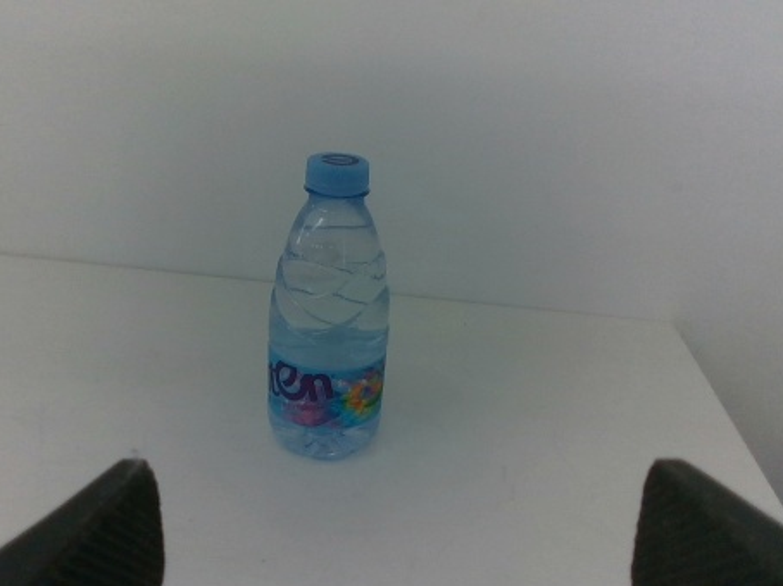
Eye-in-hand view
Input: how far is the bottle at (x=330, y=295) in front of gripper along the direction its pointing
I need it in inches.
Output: 10.8 inches.
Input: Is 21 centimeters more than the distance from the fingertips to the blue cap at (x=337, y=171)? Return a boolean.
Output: False
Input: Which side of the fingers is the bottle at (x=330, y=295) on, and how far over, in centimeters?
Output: 2.2 centimeters to the left.
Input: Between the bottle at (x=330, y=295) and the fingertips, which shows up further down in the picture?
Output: The fingertips.
